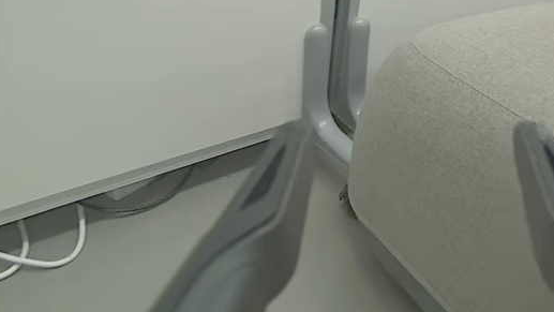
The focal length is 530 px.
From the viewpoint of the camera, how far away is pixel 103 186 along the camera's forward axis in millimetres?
751

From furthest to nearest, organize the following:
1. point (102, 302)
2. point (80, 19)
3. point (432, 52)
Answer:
point (102, 302) > point (80, 19) > point (432, 52)

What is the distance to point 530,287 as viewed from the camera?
390 millimetres

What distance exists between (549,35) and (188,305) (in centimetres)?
50.9

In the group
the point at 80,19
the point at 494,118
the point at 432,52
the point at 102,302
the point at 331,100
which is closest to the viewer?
the point at 494,118

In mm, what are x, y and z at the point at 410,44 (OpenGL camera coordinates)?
(136, 116, -530)

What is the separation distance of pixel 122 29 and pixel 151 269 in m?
0.295

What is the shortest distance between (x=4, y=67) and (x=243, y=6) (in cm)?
26.2

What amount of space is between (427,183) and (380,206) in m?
0.091

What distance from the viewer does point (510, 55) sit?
1.480 feet

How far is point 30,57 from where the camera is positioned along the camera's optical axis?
620 mm

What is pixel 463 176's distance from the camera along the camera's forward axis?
436mm

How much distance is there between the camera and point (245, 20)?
0.713m

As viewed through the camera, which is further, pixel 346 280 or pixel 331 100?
pixel 331 100

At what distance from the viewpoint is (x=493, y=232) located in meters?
0.416

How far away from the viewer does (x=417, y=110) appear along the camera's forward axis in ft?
1.592

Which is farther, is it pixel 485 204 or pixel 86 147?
pixel 86 147

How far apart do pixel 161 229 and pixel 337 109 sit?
312mm

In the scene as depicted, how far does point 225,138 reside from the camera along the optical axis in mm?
806

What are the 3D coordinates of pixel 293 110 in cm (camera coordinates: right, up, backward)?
(2.6, 7.0, -83.8)

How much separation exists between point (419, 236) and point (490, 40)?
0.209m

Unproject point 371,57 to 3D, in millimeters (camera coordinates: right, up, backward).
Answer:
(152, 163, -859)

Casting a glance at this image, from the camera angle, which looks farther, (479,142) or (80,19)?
(80,19)
